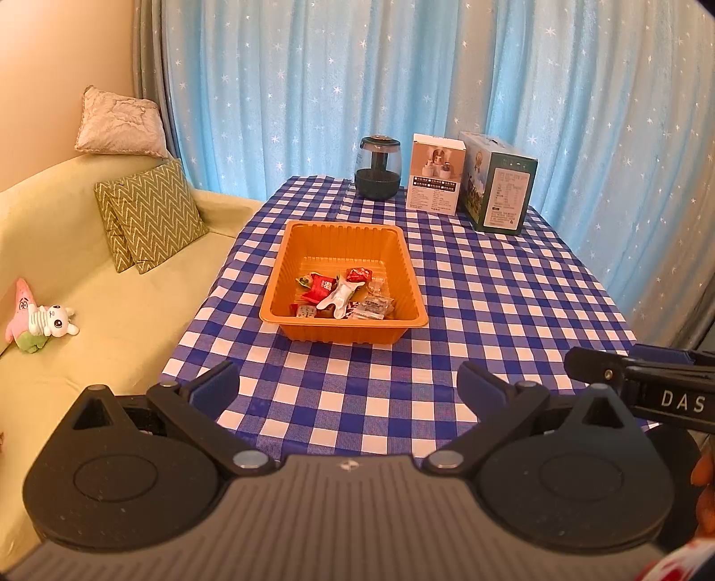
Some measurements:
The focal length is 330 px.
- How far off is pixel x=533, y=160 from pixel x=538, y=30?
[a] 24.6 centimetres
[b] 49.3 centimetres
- b
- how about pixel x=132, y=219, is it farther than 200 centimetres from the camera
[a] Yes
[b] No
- b
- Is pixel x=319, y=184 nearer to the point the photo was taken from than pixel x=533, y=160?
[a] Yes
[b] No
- b
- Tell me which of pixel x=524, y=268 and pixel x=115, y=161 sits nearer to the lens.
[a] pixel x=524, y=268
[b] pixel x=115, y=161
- a
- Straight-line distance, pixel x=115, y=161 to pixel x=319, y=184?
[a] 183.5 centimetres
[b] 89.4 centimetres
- b
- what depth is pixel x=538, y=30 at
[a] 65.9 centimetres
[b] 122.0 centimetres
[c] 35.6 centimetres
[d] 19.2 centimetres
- a
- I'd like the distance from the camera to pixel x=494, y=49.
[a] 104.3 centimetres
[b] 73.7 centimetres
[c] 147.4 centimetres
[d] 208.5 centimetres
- b
